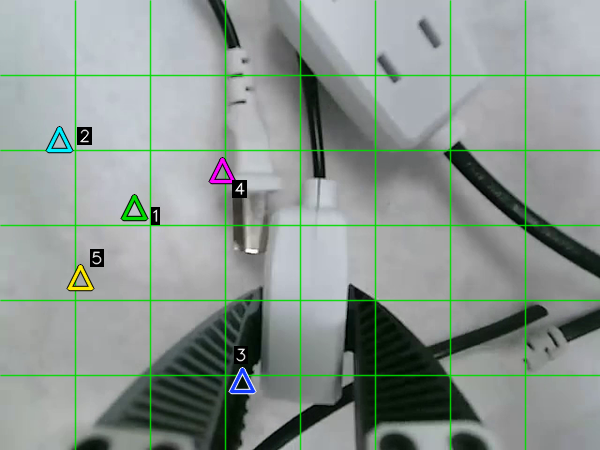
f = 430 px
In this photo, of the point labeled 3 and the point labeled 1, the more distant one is the point labeled 1.
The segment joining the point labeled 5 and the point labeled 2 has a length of 4 centimetres.
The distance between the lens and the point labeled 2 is 11 centimetres.
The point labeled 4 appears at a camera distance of 11 centimetres.
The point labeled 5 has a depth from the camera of 12 centimetres.
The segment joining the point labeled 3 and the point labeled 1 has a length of 5 centimetres.
